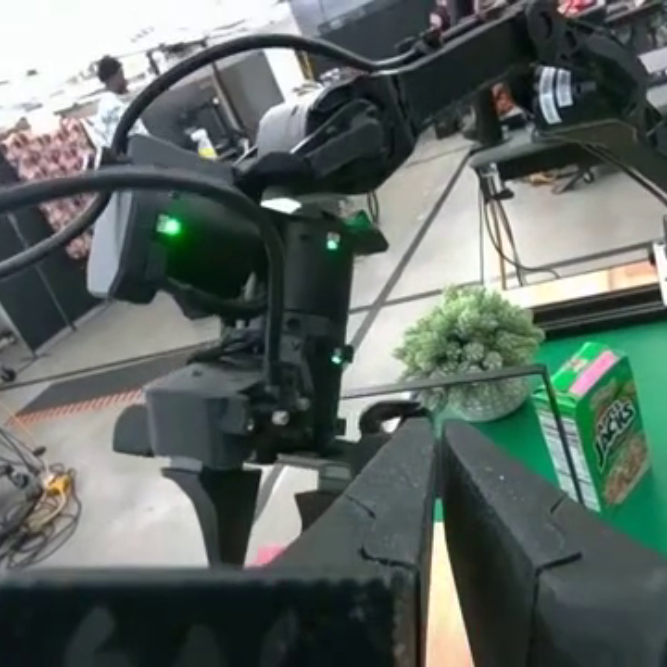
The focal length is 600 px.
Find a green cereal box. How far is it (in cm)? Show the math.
Position in the image: (601, 465)
Opposite edges: (574, 356), (614, 504)
Size in pixels = √((614 − 574)² + (504 − 356)²) = 153 px
Real size ≈ 12.6 cm
Distance from the camera = focal length × real size / size in pixels = 600 × 12.6 / 153 = 49.4 cm
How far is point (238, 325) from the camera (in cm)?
32.4
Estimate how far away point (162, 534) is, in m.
2.229
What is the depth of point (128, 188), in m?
0.263
